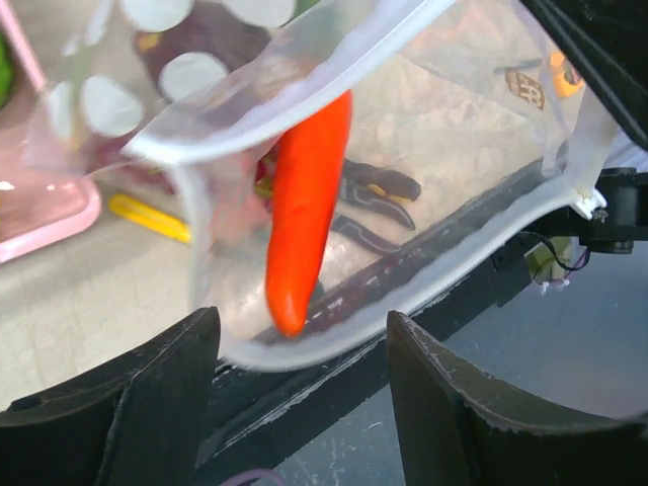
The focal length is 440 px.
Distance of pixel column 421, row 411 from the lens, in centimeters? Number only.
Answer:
9.7
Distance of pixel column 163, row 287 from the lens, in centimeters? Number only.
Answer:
37.1
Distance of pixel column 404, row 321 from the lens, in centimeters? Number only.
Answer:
12.9
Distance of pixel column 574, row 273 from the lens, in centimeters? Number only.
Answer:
60.1
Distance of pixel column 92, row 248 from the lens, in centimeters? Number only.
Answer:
34.6
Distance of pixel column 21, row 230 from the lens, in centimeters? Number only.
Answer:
32.5
